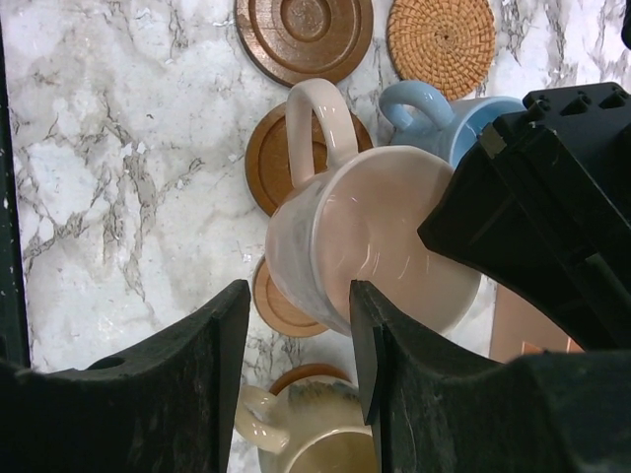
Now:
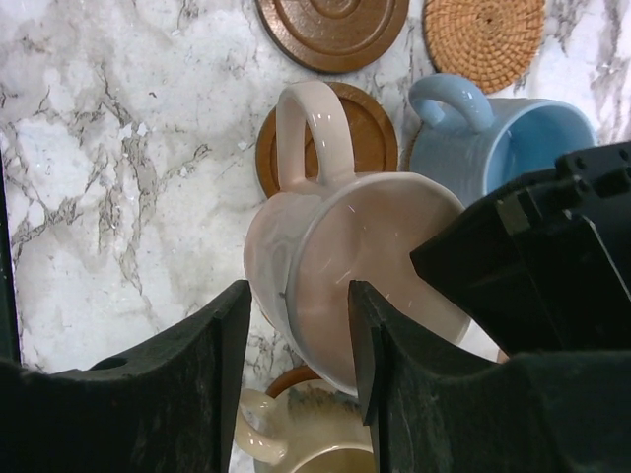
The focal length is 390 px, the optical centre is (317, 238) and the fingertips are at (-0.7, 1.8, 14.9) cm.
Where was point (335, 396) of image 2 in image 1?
[334, 387]
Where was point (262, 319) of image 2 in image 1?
[260, 321]
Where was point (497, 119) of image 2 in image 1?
[456, 116]
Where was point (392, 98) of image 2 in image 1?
[366, 108]
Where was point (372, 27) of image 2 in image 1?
[342, 47]
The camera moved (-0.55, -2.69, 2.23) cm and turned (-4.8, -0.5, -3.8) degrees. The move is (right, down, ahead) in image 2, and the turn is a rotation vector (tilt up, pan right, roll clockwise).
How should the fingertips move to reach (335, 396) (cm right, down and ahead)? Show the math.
In image 1: (334, 387)
Lens distortion: small
With the camera's turn undone = (334, 387) rotated by (4.8, 0.5, 3.8) degrees = (328, 352)
Shift in y = 352 - 396 = -44 px
Pixels from centre = 352 - 238 = 114 px
Depth = (focal length · move down - pixels from centre · move ahead) / shift = (390 · (-2.69) - 114 · 2.23) / (-44) = (-1049.1 - 254.22) / (-44) = -1303.32 / (-44) = 29.6 cm
Right of the camera ≈ 1.4 cm
Down from the camera ≈ 12.1 cm
From the fingertips = (right, down, depth) - fingertips = (1.4, 12.1, 29.6) - (-0.7, 1.8, 14.9) = (2.1, 10.3, 14.7) cm
If I closed now, would that point be between the fingertips? no
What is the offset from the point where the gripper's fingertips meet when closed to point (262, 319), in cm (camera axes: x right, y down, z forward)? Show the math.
In image 1: (260, 321)
Lens distortion: small
With the camera's turn undone = (260, 321) rotated by (4.8, 0.5, 3.8) degrees = (260, 284)
Shift in y = 284 - 319 = -35 px
Pixels from centre = 284 - 238 = 46 px
Depth = (focal length · move down - pixels from centre · move ahead) / shift = (390 · (-2.69) - 46 · 2.23) / (-35) = (-1049.1 - 102.58) / (-35) = -1151.68 / (-35) = 32.9 cm
Right of the camera = (x - centre x) · depth / focal length = (262 - 317) · 32.9 / 390 = -4.6 cm
Down from the camera = (y - centre y) · depth / focal length = (319 - 238) · 32.9 / 390 = 6.8 cm
From the fingertips = (right, down, depth) - fingertips = (-4.6, 6.8, 32.9) - (-0.7, 1.8, 14.9) = (-3.9, 5.0, 18.0) cm
If I closed now, would that point be between the fingertips? no
